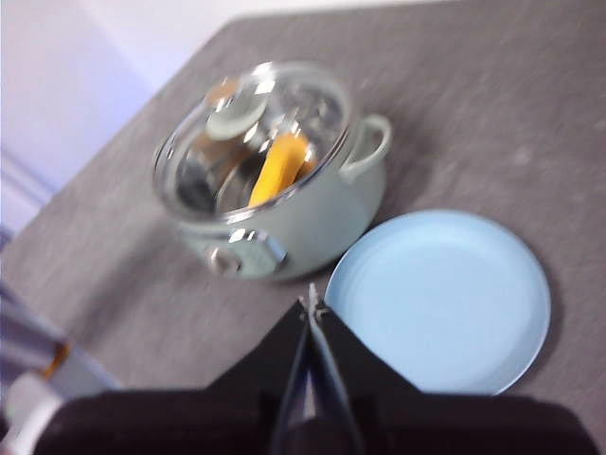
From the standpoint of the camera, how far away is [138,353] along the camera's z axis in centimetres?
51.4

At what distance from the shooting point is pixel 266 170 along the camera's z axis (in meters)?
0.493

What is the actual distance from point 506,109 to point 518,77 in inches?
2.35

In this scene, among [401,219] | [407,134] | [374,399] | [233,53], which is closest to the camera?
[374,399]

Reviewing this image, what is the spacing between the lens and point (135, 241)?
646mm

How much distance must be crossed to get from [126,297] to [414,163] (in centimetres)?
41.9

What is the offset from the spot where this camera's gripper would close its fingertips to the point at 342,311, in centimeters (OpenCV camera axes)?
(3.2, 6.1, 30.1)

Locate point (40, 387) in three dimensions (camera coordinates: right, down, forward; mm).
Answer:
(-361, 215, 571)

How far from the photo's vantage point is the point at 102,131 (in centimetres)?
143.0

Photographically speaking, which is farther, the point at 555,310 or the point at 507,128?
the point at 507,128

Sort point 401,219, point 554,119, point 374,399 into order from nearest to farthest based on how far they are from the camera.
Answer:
point 374,399
point 401,219
point 554,119

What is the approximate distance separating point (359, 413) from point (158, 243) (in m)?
0.600

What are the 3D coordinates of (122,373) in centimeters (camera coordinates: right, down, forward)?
(-22.0, 17.3, 50.3)

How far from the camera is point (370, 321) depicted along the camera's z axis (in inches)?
16.60

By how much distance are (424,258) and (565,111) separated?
0.802ft

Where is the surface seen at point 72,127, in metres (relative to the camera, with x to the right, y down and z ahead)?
(-0.759, -0.315, 1.367)

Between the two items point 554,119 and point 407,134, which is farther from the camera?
point 407,134

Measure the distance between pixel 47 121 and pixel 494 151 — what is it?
4.367 ft

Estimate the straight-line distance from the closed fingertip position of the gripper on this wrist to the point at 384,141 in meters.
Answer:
0.292

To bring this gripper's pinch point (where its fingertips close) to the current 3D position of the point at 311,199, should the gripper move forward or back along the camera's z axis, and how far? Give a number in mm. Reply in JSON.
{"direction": "forward", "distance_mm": 266}

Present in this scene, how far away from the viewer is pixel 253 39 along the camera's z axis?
91.6cm

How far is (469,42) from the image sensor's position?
63.0 cm

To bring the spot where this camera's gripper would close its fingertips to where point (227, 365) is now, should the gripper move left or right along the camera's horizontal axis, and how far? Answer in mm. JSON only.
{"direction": "left", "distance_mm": 89}

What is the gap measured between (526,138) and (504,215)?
11.0 centimetres

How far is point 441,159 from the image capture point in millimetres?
519

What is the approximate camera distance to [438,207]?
1.575 ft

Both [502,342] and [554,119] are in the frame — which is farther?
[554,119]
